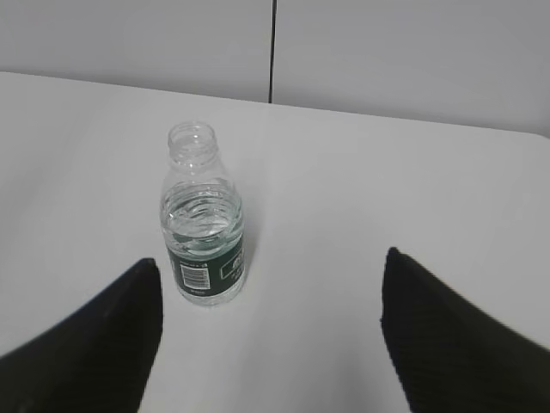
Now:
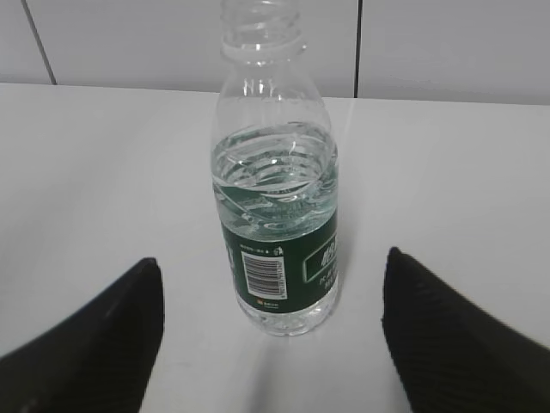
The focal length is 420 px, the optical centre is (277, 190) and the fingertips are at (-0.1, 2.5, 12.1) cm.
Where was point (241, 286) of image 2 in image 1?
[179, 280]
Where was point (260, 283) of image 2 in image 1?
[193, 281]
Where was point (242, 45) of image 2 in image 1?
[181, 162]
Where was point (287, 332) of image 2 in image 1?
[210, 305]
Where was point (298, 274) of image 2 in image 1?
[217, 275]
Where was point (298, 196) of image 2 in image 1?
[217, 236]
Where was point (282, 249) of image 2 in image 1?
[207, 264]
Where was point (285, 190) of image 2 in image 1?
[209, 235]
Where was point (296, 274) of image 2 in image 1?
[216, 276]
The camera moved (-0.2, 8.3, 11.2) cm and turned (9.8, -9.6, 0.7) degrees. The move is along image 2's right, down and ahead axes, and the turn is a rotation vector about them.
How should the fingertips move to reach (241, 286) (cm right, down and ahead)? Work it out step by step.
Match in image 1: (179, 280)
Lens distortion: small
Corrected for the turn = (179, 280) rotated by (-9.8, 9.6, -0.7) degrees = (250, 356)
Disparity in y = 356 - 286 = 70 px
Pixels from centre = 356 - 190 = 166 px
Depth = (focal length * move down - pixels from centre * move ahead) / disparity = (420 * 8.3 - 166 * 11.2) / 70 = (3486 - 1859.2) / 70 = 1626.8 / 70 = 23.2 cm
Right of the camera = (x - centre x) * depth / focal length = (241 - 277) * 23.2 / 420 = -2.0 cm
Down from the camera = (y - centre y) * depth / focal length = (286 - 190) * 23.2 / 420 = 5.3 cm
From the fingertips = (right, down, depth) - fingertips = (-2.0, 5.3, 23.2) - (-0.1, 2.5, 12.1) = (-1.9, 2.8, 11.1) cm
If I closed now, would that point be between the fingertips? no
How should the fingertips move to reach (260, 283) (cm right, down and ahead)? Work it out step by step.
Match in image 1: (193, 281)
Lens distortion: small
Corrected for the turn = (193, 281) rotated by (-9.8, 9.6, -0.7) degrees = (264, 358)
Disparity in y = 358 - 283 = 75 px
Pixels from centre = 358 - 190 = 168 px
Depth = (focal length * move down - pixels from centre * move ahead) / disparity = (420 * 8.3 - 168 * 11.2) / 75 = (3486 - 1881.6) / 75 = 1604.4 / 75 = 21.4 cm
Right of the camera = (x - centre x) * depth / focal length = (260 - 277) * 21.4 / 420 = -0.9 cm
Down from the camera = (y - centre y) * depth / focal length = (283 - 190) * 21.4 / 420 = 4.7 cm
From the fingertips = (right, down, depth) - fingertips = (-0.9, 4.7, 21.4) - (-0.1, 2.5, 12.1) = (-0.8, 2.2, 9.3) cm
If I closed now, would that point be between the fingertips? no
